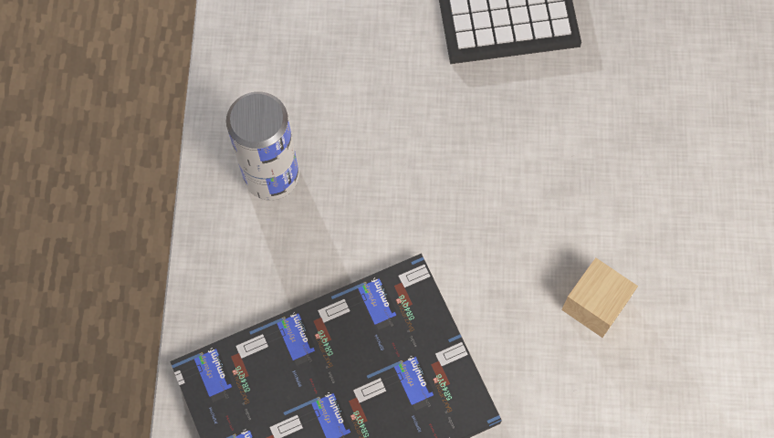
Give me the range from the camera to the can @ (263, 145).
Options: 1.03 m | 0.51 m
1.03 m
Which would the camera see as farther away: the spot at (428, 402) or the spot at (160, 301)?
Options: the spot at (160, 301) | the spot at (428, 402)
the spot at (160, 301)
Check whether the distance from the camera to the block @ (599, 297) exceeds 0.5 m.
Options: No | Yes
Yes
the depth at the spot at (337, 266)?
Options: 1.13 m | 1.65 m
1.13 m
How far away from the viewer does the spot at (340, 401) sit?
Options: 0.29 m | 0.56 m | 1.07 m | 0.15 m
1.07 m
I'd like the distance from the camera to the spot at (417, 237).
Options: 2.05 m | 1.14 m | 6.61 m | 3.68 m
1.14 m
